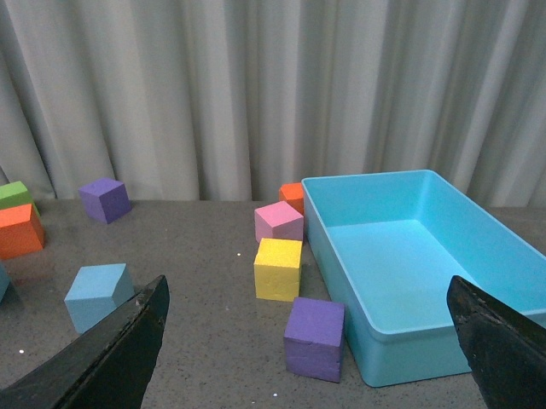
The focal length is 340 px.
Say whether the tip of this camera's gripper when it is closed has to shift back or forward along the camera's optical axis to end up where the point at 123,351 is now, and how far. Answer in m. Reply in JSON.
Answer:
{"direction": "back", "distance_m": 0.026}

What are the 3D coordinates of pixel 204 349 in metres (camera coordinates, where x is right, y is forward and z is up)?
(-0.082, 0.401, -0.167)

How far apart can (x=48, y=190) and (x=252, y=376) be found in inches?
24.72

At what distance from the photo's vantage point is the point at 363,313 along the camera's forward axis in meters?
0.321

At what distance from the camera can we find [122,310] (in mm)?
81

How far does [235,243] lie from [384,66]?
0.401 m

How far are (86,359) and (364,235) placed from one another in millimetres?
567

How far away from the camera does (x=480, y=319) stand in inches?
3.34

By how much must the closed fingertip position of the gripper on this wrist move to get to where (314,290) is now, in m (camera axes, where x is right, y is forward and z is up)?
(0.050, 0.384, -0.095)

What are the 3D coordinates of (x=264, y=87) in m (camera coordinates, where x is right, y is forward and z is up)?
(-0.016, 0.646, 0.231)

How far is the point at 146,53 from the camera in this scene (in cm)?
56.0

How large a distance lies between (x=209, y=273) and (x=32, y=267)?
28.6 centimetres

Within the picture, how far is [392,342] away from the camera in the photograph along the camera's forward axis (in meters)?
0.309

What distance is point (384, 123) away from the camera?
2.174 feet

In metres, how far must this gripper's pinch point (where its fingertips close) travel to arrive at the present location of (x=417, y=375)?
0.329

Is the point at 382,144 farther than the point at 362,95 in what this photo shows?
Yes

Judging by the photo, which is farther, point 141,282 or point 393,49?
point 393,49

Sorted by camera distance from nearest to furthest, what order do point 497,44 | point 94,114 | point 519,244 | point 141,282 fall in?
point 519,244 → point 141,282 → point 497,44 → point 94,114

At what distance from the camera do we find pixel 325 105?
2.200 feet

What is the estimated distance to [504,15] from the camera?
0.527m

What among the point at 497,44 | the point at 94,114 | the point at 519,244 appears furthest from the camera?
the point at 94,114

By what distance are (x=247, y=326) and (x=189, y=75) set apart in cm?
45.5

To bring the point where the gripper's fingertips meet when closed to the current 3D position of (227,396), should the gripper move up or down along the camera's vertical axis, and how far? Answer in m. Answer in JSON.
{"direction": "down", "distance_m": 0.174}

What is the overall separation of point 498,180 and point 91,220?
2.674ft

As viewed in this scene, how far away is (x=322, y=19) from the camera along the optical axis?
1.928 ft

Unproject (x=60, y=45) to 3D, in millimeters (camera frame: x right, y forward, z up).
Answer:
(-354, 560, 272)

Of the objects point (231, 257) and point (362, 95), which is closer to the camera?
point (231, 257)
